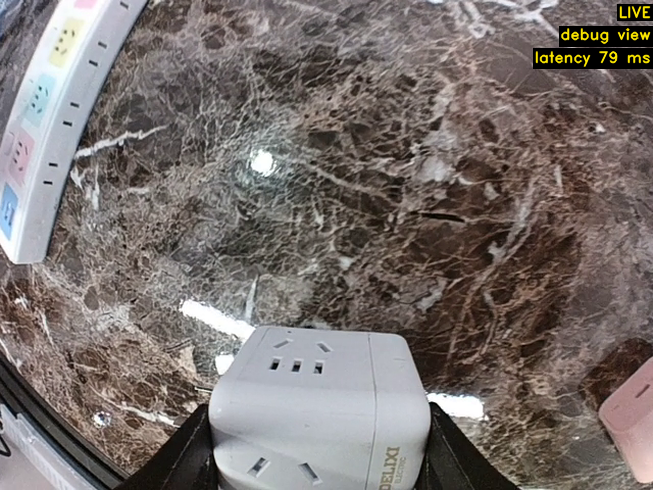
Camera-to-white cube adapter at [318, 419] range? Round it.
8 centimeters

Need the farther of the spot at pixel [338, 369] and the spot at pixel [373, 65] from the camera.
The spot at pixel [373, 65]

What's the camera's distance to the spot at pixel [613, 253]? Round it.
11 centimeters

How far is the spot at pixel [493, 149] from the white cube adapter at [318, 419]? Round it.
12 centimeters

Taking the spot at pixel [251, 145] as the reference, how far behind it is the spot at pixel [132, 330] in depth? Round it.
3 centimeters

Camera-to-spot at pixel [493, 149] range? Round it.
12 centimeters

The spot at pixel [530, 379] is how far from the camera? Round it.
12 centimeters

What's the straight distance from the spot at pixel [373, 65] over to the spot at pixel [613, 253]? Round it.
13 centimeters

